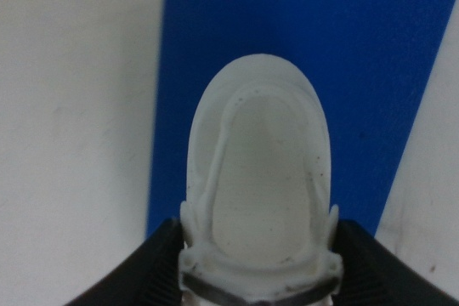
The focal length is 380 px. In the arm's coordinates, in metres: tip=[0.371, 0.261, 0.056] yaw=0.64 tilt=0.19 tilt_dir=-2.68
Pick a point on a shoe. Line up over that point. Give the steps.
Shoe: pixel (250, 128)
Going straight down, the gripper lands at: (252, 258)
Offset right in the picture: about -0.003 m
Offset up in the picture: about 0.037 m
Picture right, in the arm's axes = (cos(yaw), sin(yaw)) = (cos(0.64), sin(0.64)) = (0.802, 0.597)
Picture up, in the arm's axes = (-sin(yaw), cos(yaw)) = (-0.597, 0.802)
Move = offset right * picture right + offset up * picture up = -0.003 * (0.802, 0.597) + 0.037 * (-0.597, 0.802) = (-0.024, 0.028) m
New position = tip + move = (0.371, 0.261) + (-0.024, 0.028) = (0.347, 0.289) m
Length of the move = sqrt((-0.024)^2 + 0.028^2) = 0.037 m
Lined up to begin with (within 0.02 m)? 0.037 >= 0.02, so no
